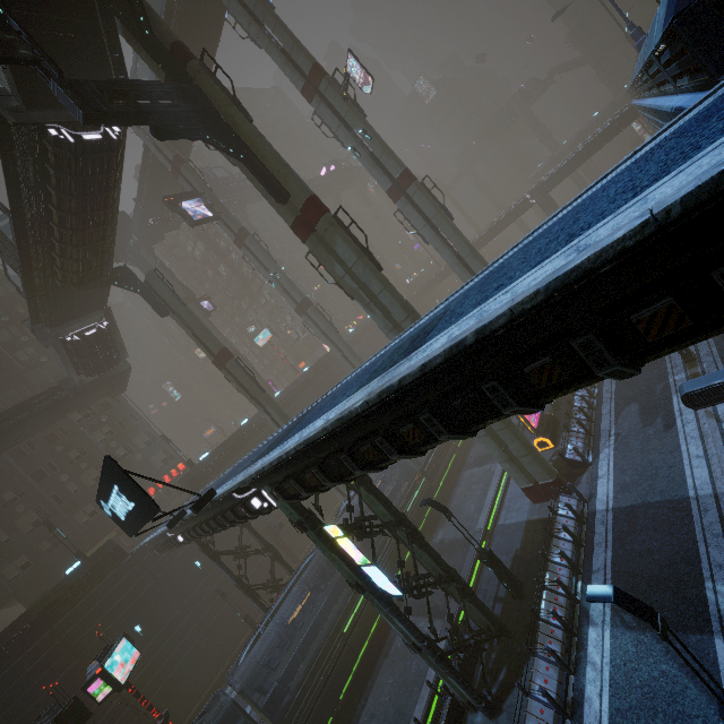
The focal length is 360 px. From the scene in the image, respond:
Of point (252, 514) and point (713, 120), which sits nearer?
point (713, 120)

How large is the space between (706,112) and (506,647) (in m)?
17.3

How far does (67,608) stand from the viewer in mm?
26812

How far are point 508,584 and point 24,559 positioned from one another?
42.1m

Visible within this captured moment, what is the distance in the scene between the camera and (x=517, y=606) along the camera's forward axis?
15188 millimetres

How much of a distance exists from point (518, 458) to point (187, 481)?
30.7m

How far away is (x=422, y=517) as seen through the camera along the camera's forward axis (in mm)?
26188

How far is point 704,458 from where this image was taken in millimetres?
14570

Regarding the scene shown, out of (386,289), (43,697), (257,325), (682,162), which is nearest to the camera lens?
(682,162)

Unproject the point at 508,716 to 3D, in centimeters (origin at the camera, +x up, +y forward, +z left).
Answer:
(-1194, 1219, -493)

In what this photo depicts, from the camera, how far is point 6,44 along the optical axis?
11.6m

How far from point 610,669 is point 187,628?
31.3 m

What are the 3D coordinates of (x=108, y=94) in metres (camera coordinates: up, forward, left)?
(10.25, 13.88, 9.73)

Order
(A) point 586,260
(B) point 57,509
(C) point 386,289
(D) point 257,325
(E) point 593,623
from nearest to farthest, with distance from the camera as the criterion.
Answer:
(A) point 586,260
(E) point 593,623
(C) point 386,289
(B) point 57,509
(D) point 257,325

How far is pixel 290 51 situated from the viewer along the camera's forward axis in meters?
24.2

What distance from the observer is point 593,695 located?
11.0 m

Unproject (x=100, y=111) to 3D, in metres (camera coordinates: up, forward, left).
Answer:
(8.90, 12.86, 9.30)

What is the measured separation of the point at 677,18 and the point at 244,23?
28711 millimetres

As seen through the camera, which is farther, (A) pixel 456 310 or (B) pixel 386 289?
(B) pixel 386 289

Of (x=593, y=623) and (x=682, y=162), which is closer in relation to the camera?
(x=682, y=162)

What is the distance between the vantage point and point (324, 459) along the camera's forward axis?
29.6 feet

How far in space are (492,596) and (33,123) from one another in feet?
94.6

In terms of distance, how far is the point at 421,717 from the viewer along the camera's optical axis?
14727 millimetres
